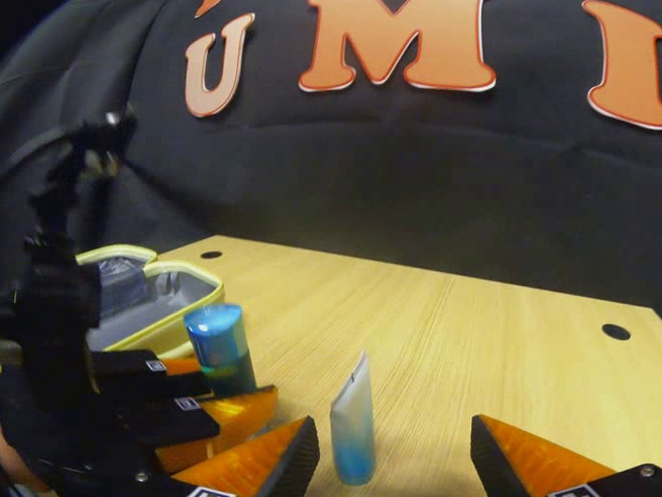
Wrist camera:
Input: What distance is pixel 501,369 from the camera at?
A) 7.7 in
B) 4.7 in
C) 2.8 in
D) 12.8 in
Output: D
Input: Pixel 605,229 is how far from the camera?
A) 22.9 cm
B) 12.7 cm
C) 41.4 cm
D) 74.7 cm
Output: C
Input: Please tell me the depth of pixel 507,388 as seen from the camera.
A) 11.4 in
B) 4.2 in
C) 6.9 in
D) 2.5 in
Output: A
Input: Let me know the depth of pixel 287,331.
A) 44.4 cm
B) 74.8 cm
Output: A
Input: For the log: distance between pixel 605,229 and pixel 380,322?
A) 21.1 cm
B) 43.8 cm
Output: B
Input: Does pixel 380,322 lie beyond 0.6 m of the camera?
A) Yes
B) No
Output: B
